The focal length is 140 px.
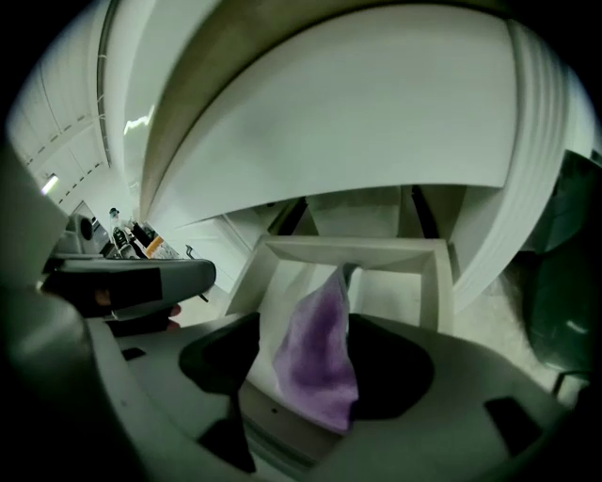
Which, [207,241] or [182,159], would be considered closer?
[182,159]

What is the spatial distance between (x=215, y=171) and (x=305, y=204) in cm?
28.8

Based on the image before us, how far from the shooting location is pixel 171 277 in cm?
7.2

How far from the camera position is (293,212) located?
340 millimetres

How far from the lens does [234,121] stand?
7.1 cm

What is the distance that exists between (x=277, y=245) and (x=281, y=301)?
0.293 ft

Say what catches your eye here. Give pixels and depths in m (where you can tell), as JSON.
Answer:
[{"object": "purple cloth", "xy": [321, 366]}, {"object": "drawer", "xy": [349, 249], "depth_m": 0.161}]

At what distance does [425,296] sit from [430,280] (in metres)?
0.022

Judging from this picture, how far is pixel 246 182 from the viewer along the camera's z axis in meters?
0.110

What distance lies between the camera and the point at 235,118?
0.224 ft

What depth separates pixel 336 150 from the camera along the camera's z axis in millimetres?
70

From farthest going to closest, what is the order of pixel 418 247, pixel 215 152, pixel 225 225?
pixel 225 225
pixel 418 247
pixel 215 152

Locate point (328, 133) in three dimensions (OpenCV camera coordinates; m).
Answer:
(0.014, -0.059, 0.064)

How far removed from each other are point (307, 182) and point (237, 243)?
172mm

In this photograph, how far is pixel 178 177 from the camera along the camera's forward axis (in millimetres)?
133

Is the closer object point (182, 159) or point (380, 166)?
point (380, 166)

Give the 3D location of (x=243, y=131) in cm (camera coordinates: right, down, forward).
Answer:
(-3.9, -7.3, 7.5)

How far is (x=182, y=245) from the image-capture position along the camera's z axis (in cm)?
39.6
